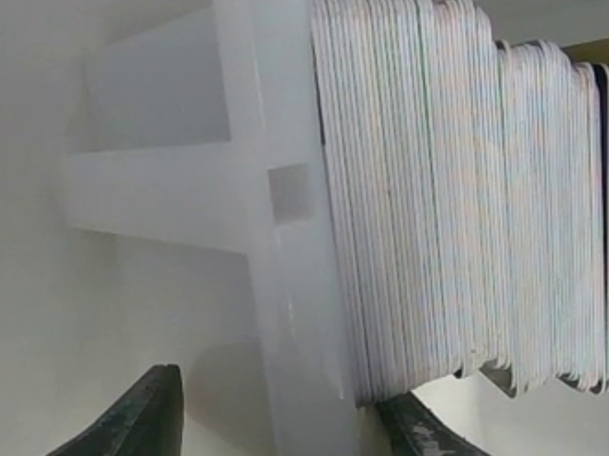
**Question:** What is the depth value of the surface at (560, 72) (m)?
**Answer:** 0.122 metres

**Question:** If you stretched a string from the surface at (560, 72) straight to the surface at (103, 146), how long would it be (m)?
**Answer:** 0.088 metres

**Question:** Please tell me the depth of the surface at (586, 241) as seen from the camera. Give it in m.
**Answer:** 0.127 metres

